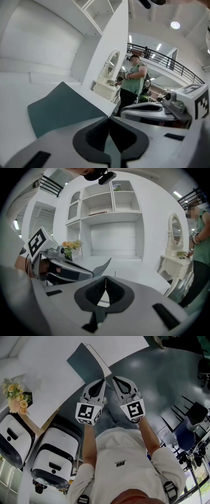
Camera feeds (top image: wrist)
Is it the case that the spot at (116, 58) is closer to the camera than the spot at (59, 61)? Reply YES or NO. NO.
Is it the case that the spot at (65, 38) is closer to the camera than the spot at (161, 70)? Reply YES or NO. YES.
Is it the case that the spot at (154, 36) is closer to the camera than the spot at (141, 114)? Reply YES or NO. NO.
Tell me the distance from the viewpoint to the spot at (165, 102). 10.9 centimetres.
Between the spot at (154, 36) and the spot at (59, 61), how far is it? 584.3 centimetres.
